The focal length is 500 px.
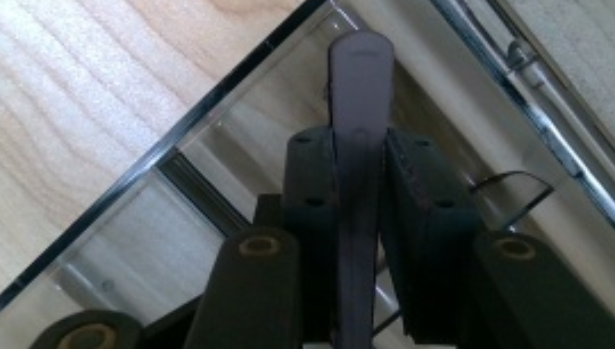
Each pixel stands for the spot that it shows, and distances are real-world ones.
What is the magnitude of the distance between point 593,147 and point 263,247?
10.0 centimetres

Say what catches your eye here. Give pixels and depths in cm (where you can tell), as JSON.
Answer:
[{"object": "grey plastic spoon handle", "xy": [358, 176], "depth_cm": 9.6}, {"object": "clear plastic compartment tray", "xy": [178, 153]}]

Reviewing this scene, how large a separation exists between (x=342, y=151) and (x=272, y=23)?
4.5 cm

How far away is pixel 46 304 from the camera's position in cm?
14.2

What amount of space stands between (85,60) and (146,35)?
0.67 inches

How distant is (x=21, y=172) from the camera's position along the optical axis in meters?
0.132

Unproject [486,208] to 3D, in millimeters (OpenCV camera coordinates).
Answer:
(48, 9, 132)

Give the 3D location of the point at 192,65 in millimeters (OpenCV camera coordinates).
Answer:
(-29, -28, 124)

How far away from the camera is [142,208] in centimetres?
13.4

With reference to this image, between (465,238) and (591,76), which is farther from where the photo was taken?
(591,76)

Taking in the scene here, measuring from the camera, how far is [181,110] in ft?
0.416

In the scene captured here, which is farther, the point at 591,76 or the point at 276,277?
the point at 591,76

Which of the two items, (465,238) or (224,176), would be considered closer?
(465,238)

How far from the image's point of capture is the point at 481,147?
12.7 centimetres

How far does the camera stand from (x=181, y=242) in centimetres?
13.6

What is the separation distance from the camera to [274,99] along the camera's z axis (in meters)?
0.124

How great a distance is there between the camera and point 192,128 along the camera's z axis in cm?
12.7
